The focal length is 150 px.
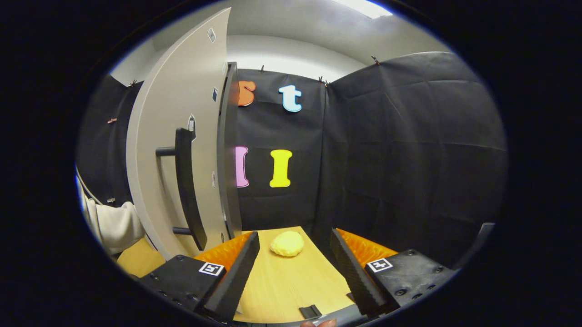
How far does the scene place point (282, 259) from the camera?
52.7 centimetres

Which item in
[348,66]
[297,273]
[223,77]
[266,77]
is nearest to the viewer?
[223,77]

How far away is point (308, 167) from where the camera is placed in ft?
3.417

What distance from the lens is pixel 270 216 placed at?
98.1 cm

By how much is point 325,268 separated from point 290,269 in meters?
0.142

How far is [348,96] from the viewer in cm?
79.9

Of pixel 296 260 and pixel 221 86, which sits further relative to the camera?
pixel 296 260

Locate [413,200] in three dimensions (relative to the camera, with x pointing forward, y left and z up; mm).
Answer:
(451, -502, -162)

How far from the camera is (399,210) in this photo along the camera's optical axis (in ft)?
1.654

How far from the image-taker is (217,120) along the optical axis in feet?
1.142

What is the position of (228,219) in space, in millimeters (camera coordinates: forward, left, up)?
(389, 198, -181)

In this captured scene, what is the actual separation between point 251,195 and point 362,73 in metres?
1.140

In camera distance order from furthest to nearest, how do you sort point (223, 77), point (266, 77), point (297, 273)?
point (266, 77), point (297, 273), point (223, 77)

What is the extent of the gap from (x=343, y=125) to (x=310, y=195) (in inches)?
23.95

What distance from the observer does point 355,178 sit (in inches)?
30.56

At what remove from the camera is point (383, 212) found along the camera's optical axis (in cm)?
58.0

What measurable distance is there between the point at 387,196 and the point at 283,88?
39.03 inches

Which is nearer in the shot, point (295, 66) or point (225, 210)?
point (225, 210)

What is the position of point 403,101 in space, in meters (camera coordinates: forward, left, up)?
(0.469, -0.507, 0.346)

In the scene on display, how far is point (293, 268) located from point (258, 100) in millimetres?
1062

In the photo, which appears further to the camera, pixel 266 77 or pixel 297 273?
pixel 266 77

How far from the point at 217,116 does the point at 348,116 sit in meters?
0.758

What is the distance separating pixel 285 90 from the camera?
0.906 meters
